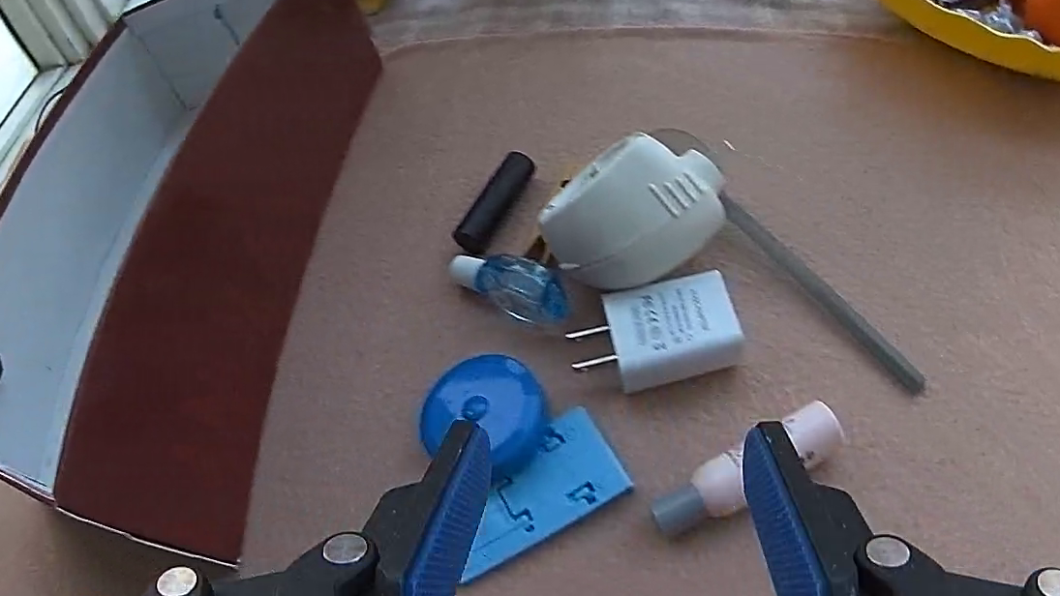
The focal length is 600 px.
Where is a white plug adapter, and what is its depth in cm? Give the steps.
Position in the image: (673, 331)
Opposite edges: (641, 287), (666, 384)
Size in the image = √((666 − 641)² + (384 − 287)²) = 100 px
Actual size ≈ 3.7 cm
Depth = focal length × actual size / size in the image = 600 × 3.7 / 100 = 22.2 cm
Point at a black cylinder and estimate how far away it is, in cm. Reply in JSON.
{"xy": [506, 182], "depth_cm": 27.2}
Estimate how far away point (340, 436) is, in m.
0.23
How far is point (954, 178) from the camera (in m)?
0.27
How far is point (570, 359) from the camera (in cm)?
23.8
